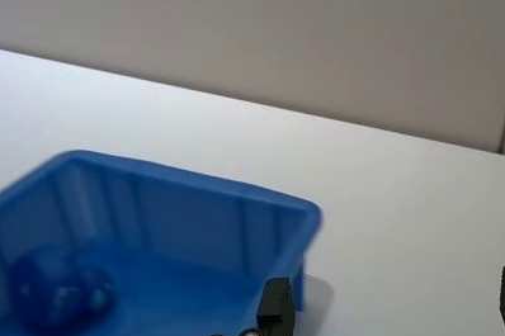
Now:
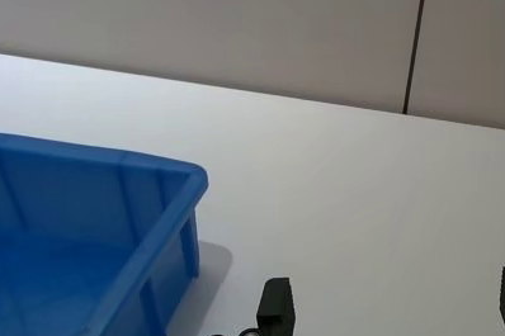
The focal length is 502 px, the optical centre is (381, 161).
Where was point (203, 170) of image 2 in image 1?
[319, 209]
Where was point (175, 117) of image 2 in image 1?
[279, 146]
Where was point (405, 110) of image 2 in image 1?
[501, 151]
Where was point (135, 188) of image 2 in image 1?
[252, 220]
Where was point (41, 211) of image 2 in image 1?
[164, 233]
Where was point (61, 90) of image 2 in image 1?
[177, 114]
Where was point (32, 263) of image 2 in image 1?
[153, 281]
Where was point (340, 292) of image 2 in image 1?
out of view
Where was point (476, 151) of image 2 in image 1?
out of view
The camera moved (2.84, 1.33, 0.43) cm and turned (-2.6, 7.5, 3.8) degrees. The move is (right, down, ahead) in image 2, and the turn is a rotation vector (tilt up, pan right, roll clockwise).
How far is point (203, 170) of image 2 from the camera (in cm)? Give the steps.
Match in image 1: (319, 209)
Lens distortion: small
With the camera's turn undone = (319, 209) rotated by (2.6, -7.5, -3.8) degrees = (254, 193)
Parallax in x = 254 - 203 = 51 px
Pixels from centre = 254 - 381 = -127 px
Depth = (focal length × move right - pixels from centre × move ahead) / parallax = (502 × 2.84 - (-127) × 0.43) / 51 = (1425.68 - (-54.61)) / 51 = 1480.29 / 51 = 29.0 cm
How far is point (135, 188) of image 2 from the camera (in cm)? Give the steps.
Match in image 1: (252, 220)
Lens distortion: small
With the camera's turn undone = (252, 220) rotated by (2.6, -7.5, -3.8) degrees = (184, 210)
Parallax in x = 184 - 135 = 49 px
Pixels from centre = 184 - 381 = -197 px
Depth = (focal length × move right - pixels from centre × move ahead) / parallax = (502 × 2.84 - (-197) × 0.43) / 49 = (1425.68 - (-84.71)) / 49 = 1510.39 / 49 = 30.8 cm
